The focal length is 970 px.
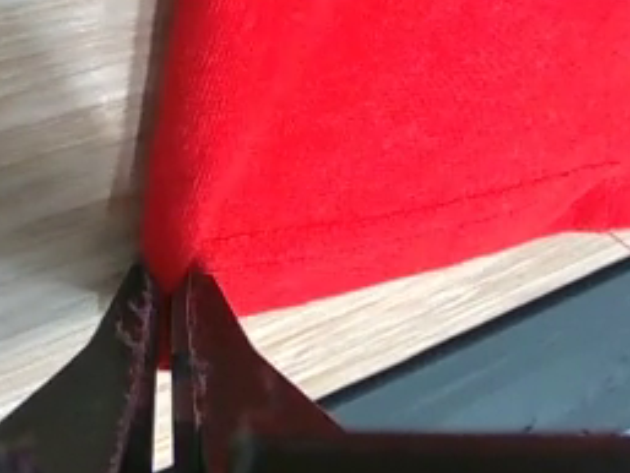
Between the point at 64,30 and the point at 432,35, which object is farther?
the point at 432,35

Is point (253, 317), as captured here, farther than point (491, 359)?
No

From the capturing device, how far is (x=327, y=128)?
143mm

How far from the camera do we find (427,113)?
0.16 meters

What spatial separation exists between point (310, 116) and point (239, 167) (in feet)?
0.04

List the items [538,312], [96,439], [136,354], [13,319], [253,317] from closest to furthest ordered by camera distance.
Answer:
[96,439]
[136,354]
[13,319]
[253,317]
[538,312]

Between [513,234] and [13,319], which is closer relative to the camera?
[13,319]

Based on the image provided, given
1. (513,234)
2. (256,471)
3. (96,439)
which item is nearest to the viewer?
(256,471)

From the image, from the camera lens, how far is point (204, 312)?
0.12m

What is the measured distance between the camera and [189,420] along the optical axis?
0.09 m

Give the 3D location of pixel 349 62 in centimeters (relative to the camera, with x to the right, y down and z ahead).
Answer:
(0.5, -2.5, 13.6)

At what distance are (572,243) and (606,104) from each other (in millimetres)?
54

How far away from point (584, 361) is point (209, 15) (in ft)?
0.68

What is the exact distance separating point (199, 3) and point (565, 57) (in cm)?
7.9

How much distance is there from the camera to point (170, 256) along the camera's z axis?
0.14m

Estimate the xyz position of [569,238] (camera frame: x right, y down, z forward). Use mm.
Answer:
(58, 0, 232)

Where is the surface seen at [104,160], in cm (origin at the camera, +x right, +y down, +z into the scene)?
(-2.8, -1.0, 12.5)

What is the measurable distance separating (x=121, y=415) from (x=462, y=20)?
85 mm

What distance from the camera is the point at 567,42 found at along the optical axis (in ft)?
0.54

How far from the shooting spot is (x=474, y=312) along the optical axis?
22.9 centimetres

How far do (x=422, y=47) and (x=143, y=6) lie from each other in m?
0.05

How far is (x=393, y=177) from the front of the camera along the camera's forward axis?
16.3cm

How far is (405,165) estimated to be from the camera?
6.39 inches
